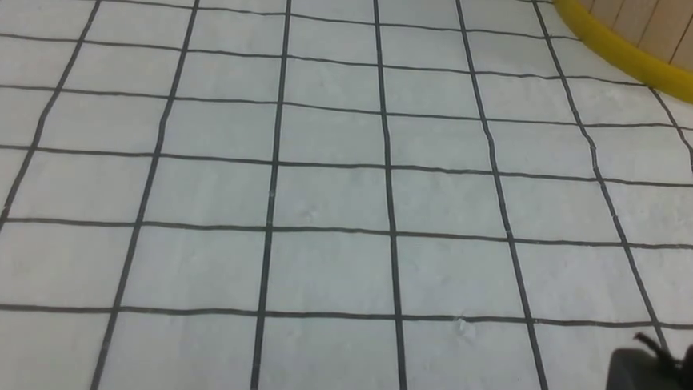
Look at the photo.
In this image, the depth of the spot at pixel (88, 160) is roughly 30 cm.
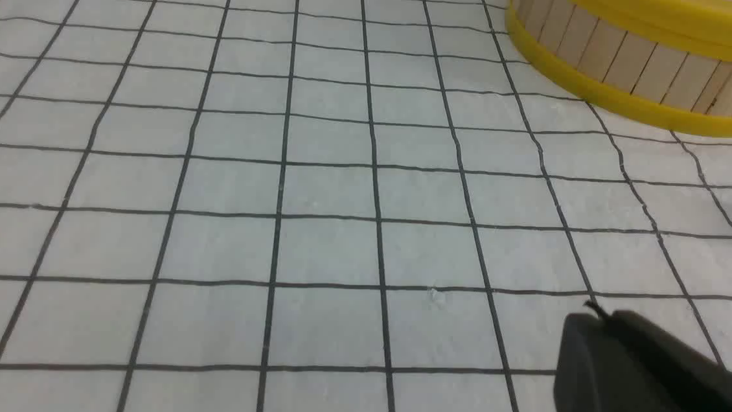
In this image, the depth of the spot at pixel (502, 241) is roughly 28 cm.
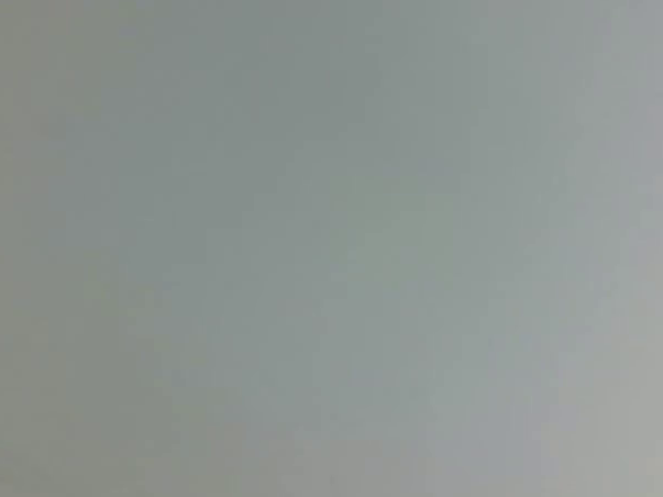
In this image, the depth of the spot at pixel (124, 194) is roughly 65 cm.
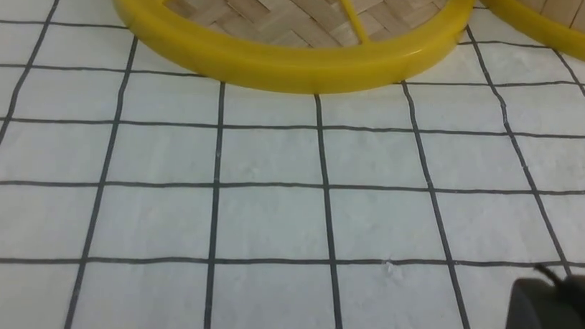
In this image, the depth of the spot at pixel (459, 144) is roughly 31 cm.
